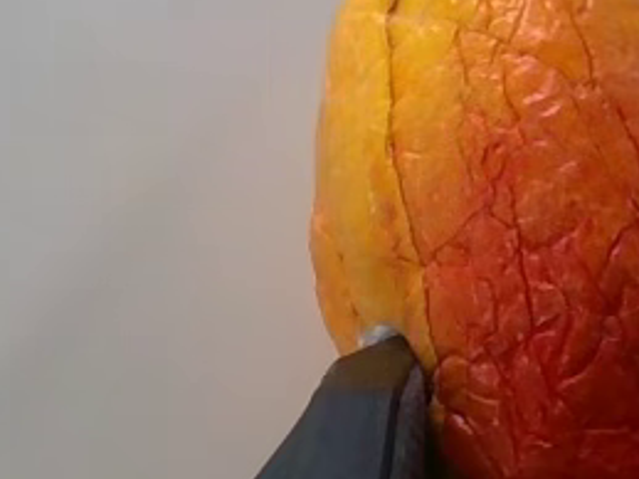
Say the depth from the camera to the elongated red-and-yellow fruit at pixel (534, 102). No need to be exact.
0.09 m
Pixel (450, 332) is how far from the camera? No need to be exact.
0.08 m
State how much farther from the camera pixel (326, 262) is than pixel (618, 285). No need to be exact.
0.02 m
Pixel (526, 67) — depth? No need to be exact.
0.09 m
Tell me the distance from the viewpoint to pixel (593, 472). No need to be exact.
0.08 m
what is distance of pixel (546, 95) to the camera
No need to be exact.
0.09 m
